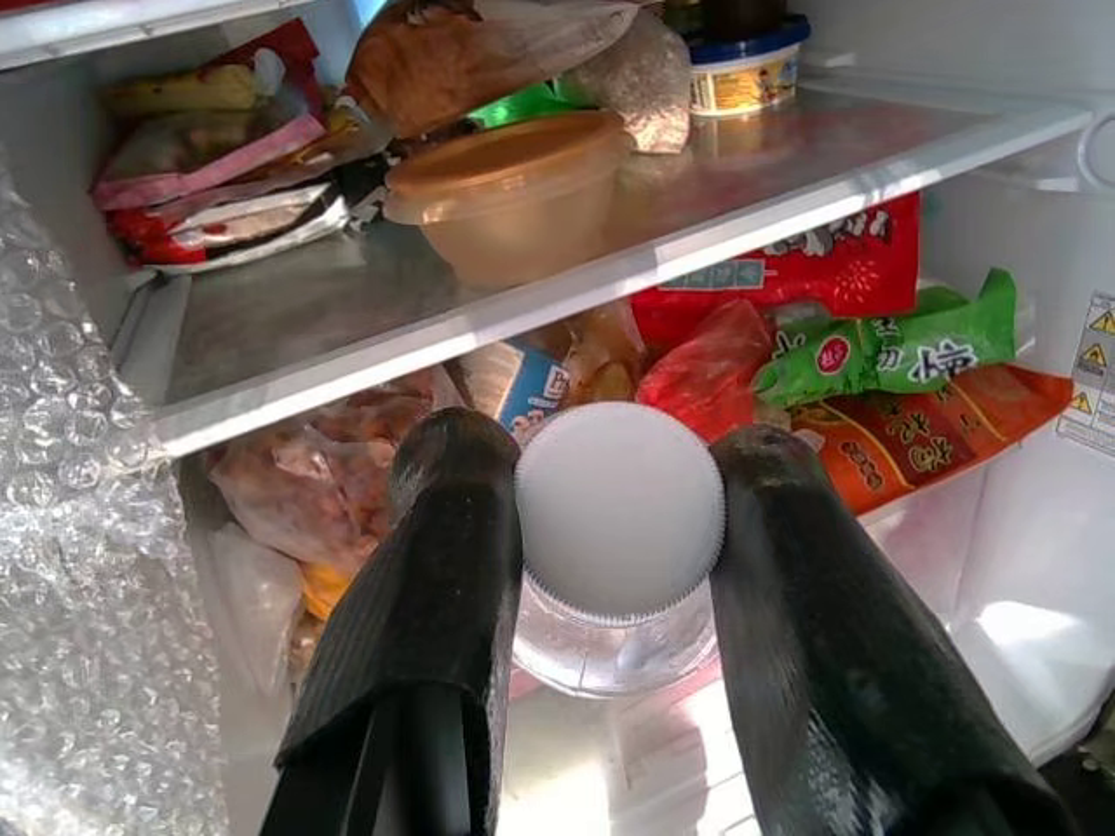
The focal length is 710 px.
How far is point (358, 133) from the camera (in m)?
0.494
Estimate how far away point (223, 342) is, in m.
0.398
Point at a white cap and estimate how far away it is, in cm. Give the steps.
Pixel: (617, 486)
Endpoints: (607, 402), (636, 618)
Span in pixels = sqrt((636 - 607)^2 + (618 - 402)^2) = 218 px
Physical span ≈ 2.8 cm
Depth = focal length * physical span / span in pixels = 710 * 2.8 / 218 = 9.1 cm
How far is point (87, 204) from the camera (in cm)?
42.8
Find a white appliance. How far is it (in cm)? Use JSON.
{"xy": [985, 540], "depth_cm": 63.1}
